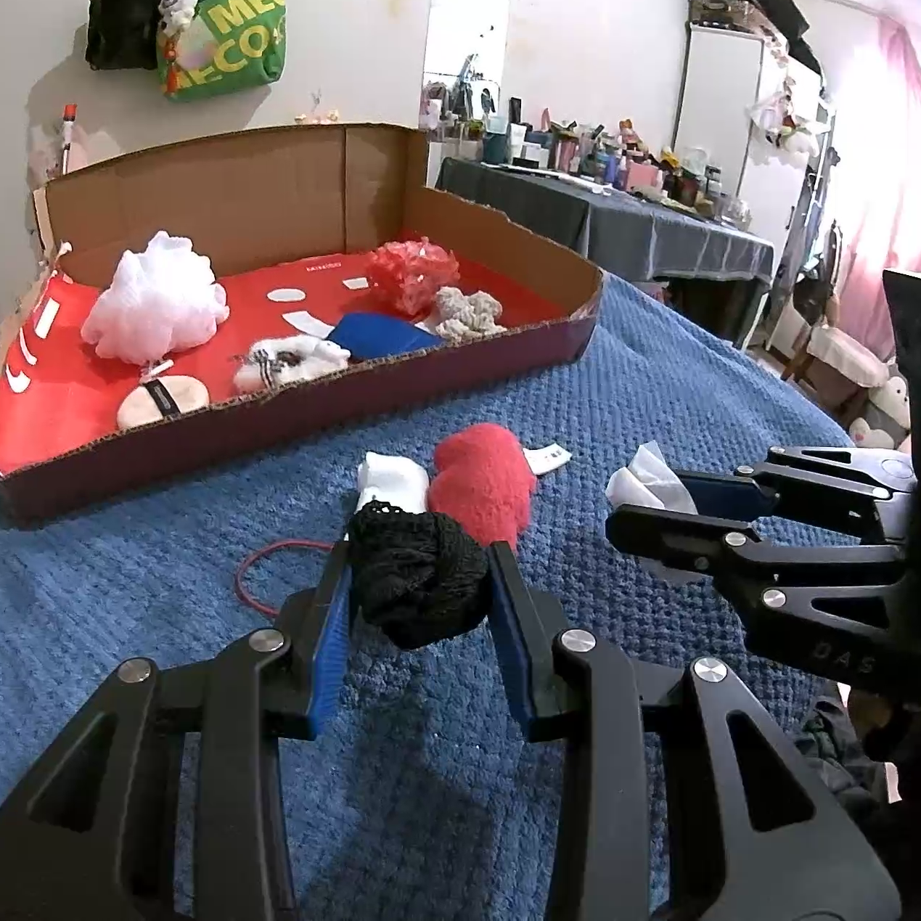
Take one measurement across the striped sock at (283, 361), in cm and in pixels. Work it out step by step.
True size ≈ 6.2 cm
Opposite edges: (235, 371), (344, 349)
Size in pixels = √((344 − 235)² + (371 − 349)²) = 111 px
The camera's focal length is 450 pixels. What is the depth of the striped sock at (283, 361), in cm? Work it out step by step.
Depth = focal length × true size ÷ size in pixels = 450 × 6.2 ÷ 111 = 25.1 cm
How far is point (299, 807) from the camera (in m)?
0.096
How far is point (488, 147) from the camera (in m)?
1.139
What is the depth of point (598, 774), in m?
0.045
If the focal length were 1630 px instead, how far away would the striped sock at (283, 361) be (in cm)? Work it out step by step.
Depth = focal length × true size ÷ size in pixels = 1630 × 6.2 ÷ 111 = 91.0 cm
